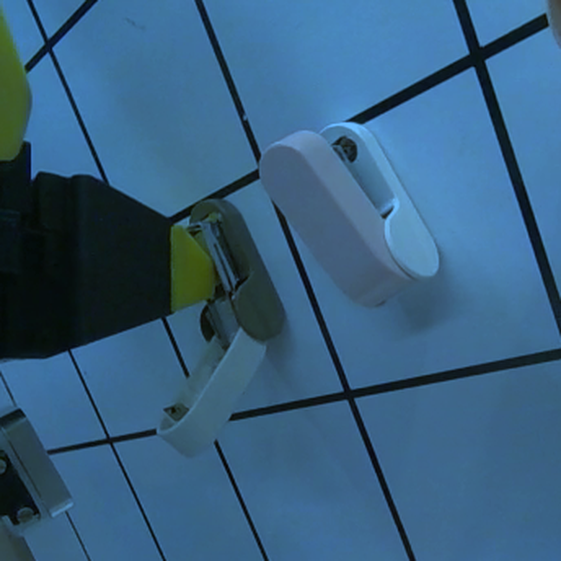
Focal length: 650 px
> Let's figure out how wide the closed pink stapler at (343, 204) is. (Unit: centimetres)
Around 4.1 centimetres, I'd say.
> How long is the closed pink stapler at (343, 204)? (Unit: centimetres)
Somewhere around 6.1 centimetres.
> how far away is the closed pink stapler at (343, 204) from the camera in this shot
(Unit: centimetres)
About 20.7 centimetres from the camera.
